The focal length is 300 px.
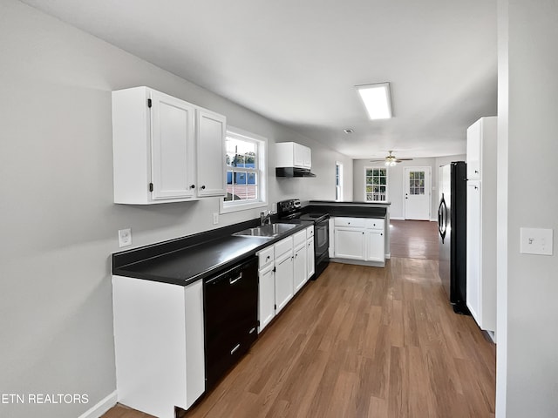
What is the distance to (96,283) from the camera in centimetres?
192

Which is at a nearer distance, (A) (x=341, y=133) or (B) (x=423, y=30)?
(B) (x=423, y=30)

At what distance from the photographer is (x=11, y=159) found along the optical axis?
4.95ft

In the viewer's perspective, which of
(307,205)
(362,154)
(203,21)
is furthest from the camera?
(362,154)

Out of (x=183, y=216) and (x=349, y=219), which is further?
(x=349, y=219)

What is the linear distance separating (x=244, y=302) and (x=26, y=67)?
2.01m

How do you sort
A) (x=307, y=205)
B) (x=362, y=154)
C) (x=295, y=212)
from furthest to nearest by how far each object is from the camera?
(x=362, y=154) → (x=307, y=205) → (x=295, y=212)

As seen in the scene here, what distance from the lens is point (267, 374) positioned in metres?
2.31

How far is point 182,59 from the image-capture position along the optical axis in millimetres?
2266

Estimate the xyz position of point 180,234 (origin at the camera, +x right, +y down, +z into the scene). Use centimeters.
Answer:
(-86, 22, 263)

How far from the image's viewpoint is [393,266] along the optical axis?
5188mm

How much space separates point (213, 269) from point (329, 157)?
654 cm

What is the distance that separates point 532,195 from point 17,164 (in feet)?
8.23

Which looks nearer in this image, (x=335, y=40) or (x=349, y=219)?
(x=335, y=40)

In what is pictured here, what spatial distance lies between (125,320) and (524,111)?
2527mm

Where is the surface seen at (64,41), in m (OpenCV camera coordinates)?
(-1.24, -0.97, 1.73)

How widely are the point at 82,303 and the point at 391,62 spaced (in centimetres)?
275

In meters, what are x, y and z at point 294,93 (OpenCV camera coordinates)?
(0.16, -1.20, 3.14)

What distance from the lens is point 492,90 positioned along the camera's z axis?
3.05 meters

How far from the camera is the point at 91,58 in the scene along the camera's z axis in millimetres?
1881

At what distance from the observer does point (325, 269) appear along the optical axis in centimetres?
504

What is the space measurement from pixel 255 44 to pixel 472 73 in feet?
6.21

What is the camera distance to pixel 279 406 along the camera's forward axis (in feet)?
6.48
